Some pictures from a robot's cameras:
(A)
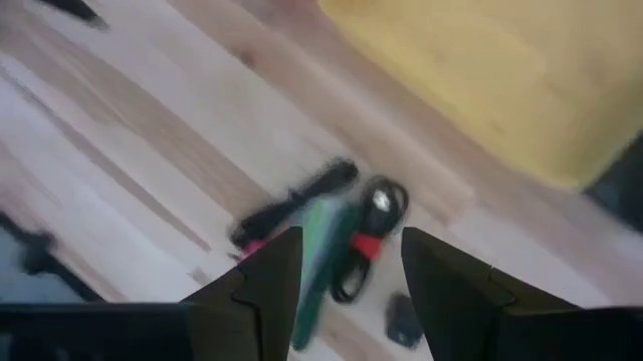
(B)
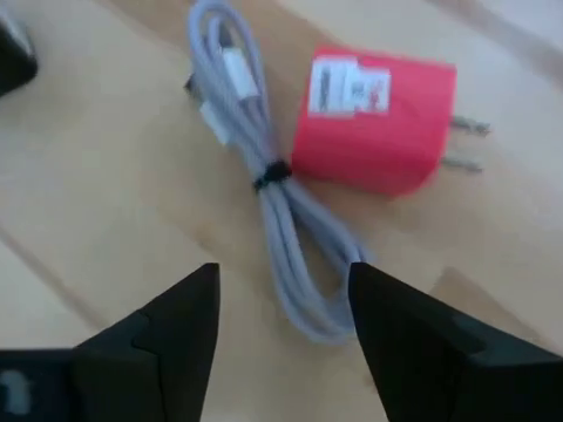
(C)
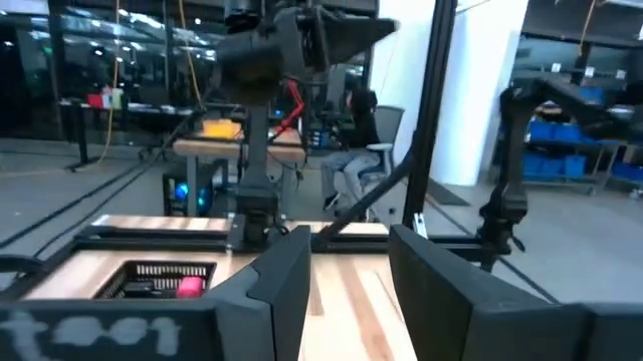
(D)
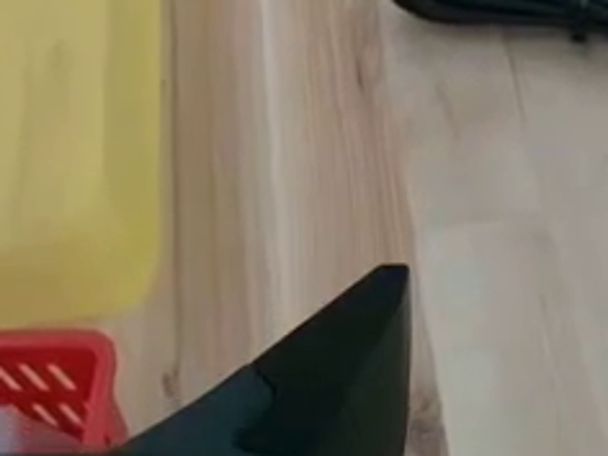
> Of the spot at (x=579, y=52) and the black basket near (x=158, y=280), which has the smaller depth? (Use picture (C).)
Of the spot at (x=579, y=52) and the black basket near (x=158, y=280), the one in front from the camera's view is the black basket near (x=158, y=280).
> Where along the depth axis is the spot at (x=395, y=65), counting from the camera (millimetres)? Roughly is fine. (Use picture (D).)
By my estimate, the spot at (x=395, y=65) is 299mm from the camera.
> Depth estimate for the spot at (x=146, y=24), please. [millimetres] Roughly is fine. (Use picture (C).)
Relative to the camera, the spot at (x=146, y=24) sits at a depth of 4182mm.
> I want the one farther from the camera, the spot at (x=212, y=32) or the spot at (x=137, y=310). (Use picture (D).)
When the spot at (x=212, y=32) and the spot at (x=137, y=310) are compared by camera distance, the farther is the spot at (x=212, y=32).
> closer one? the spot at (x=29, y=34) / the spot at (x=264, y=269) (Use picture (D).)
Of the spot at (x=29, y=34) and the spot at (x=264, y=269), the camera is closer to the spot at (x=264, y=269).
